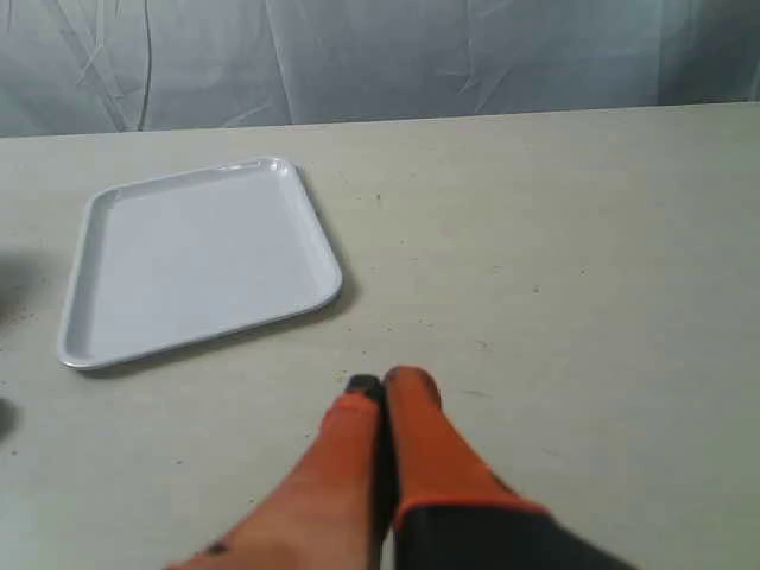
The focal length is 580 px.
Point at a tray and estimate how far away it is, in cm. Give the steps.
Position in the image: (196, 255)
Edges: (69, 287), (317, 221)
Size in pixels = sqrt((317 - 69)^2 + (287 - 221)^2) = 257 px
Physical size ≈ 19.6 cm
Distance = focal length * physical size / size in pixels = 580 * 19.6 / 257 = 44.2 cm
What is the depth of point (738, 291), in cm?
39.4
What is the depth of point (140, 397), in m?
0.357
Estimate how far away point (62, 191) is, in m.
0.590
